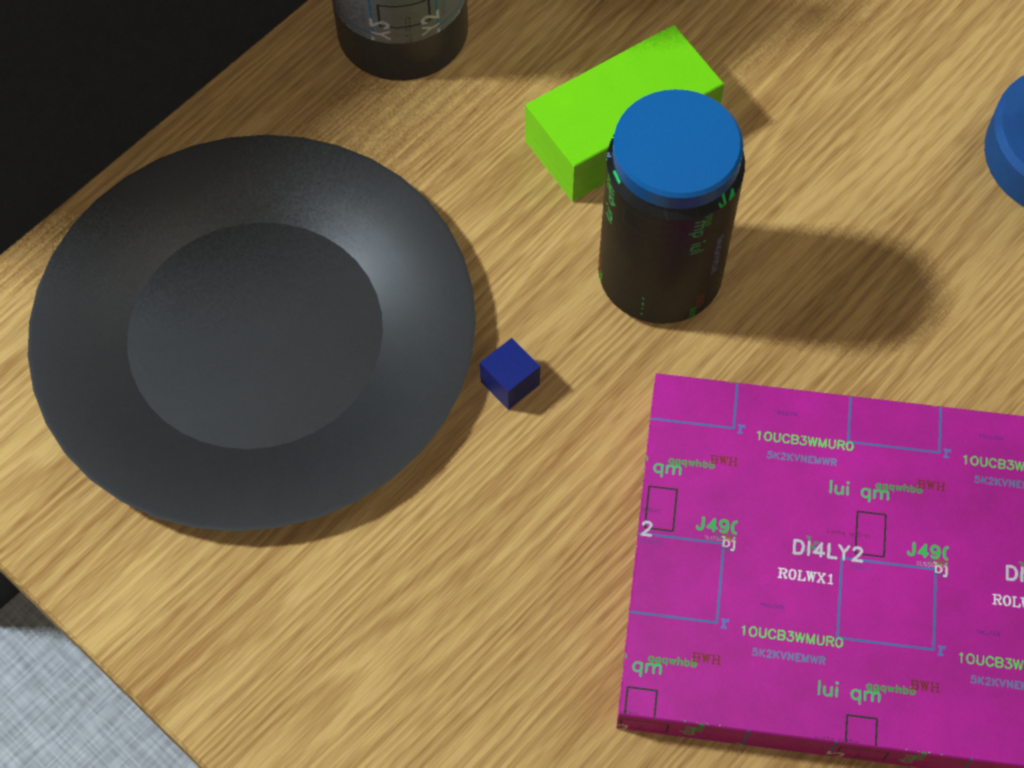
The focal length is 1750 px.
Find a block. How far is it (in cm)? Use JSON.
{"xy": [599, 100], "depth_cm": 109.4}
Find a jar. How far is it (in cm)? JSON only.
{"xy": [669, 205], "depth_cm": 95.0}
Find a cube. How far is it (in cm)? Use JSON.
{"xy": [510, 373], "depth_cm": 103.0}
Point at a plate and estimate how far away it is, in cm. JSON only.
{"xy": [251, 332], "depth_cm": 106.7}
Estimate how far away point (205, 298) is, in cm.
107.7
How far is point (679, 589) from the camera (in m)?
0.966
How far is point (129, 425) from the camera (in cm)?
103.4
